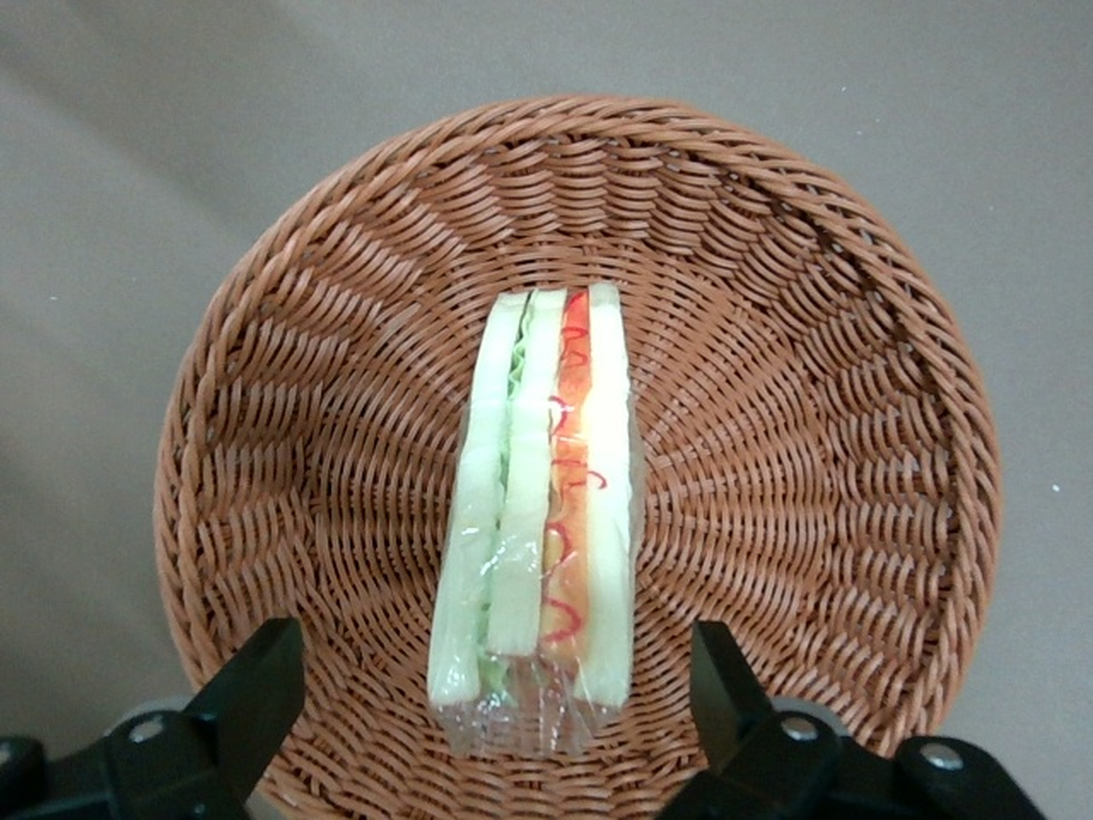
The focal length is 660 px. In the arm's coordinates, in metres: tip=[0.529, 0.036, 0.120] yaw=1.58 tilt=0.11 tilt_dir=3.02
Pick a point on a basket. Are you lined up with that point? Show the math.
Basket: pixel (803, 342)
Where the gripper would land: (501, 631)
Error right in the image ≈ 0.116 m
Error up in the image ≈ 0.076 m
Image right, in the arm's axes = (cos(yaw), sin(yaw)) = (cos(1.58), sin(1.58)) = (-0.009, 1.000)
Image up, in the arm's axes = (-sin(yaw), cos(yaw)) = (-1.000, -0.009)
Move = error right * image right + error up * image up = 0.116 * (-0.009, 1.000) + 0.076 * (-1.000, -0.009) = (-0.077, 0.115) m
Goal = tip + move = (0.529, 0.036) + (-0.077, 0.115) = (0.452, 0.151) m
Distance to move = sqrt((-0.077)^2 + 0.115^2) = 0.138 m
Lined up (within 0.02 m)? 0.138 >= 0.02, so no
